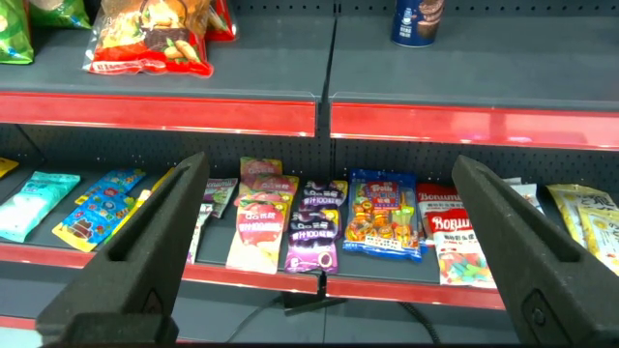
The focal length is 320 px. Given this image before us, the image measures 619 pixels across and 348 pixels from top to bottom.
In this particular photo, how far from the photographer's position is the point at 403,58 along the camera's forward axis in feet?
1.446

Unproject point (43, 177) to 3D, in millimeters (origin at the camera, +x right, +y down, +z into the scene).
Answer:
(-740, -7, 870)

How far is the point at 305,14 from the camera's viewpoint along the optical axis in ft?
1.899

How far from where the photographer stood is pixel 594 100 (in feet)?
1.132

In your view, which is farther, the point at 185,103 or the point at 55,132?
the point at 55,132

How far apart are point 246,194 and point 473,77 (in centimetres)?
54.0

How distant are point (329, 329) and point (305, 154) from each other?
0.518 meters

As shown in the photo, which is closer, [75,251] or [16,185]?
[75,251]

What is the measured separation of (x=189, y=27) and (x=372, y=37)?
0.883 ft

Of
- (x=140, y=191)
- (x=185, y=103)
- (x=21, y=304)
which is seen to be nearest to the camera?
(x=185, y=103)

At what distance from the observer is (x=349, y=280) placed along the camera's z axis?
64.0 cm

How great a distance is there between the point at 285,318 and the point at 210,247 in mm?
395

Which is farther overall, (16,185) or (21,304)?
(21,304)

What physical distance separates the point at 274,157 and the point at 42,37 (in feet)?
1.639

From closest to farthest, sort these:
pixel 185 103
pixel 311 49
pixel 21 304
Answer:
1. pixel 185 103
2. pixel 311 49
3. pixel 21 304

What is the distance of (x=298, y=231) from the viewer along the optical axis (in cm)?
70.7

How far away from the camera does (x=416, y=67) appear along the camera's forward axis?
41.9 centimetres

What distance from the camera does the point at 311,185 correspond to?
80.4 centimetres

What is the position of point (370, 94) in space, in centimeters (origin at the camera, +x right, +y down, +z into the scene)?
(6.5, -9.7, 36.2)

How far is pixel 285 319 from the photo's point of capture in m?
0.949

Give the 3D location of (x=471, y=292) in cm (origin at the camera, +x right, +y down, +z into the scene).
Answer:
(30.7, 21.9, 62.6)

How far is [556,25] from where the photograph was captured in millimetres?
523

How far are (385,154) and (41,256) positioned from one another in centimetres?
86.1
